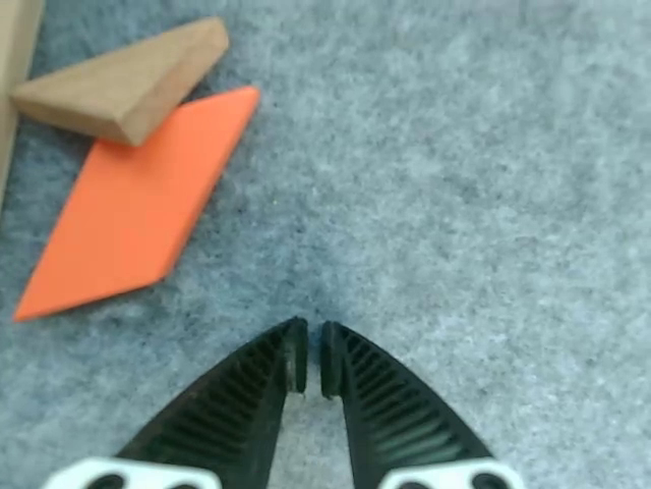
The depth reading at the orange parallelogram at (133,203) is 10cm.
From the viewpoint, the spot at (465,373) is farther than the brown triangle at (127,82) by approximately 3cm.
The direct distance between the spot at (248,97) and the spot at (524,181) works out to 7cm.
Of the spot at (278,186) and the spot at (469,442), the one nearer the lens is the spot at (469,442).
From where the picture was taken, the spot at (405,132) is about 11cm away.
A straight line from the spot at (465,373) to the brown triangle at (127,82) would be 10cm long.
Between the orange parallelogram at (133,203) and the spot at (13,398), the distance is 6cm.
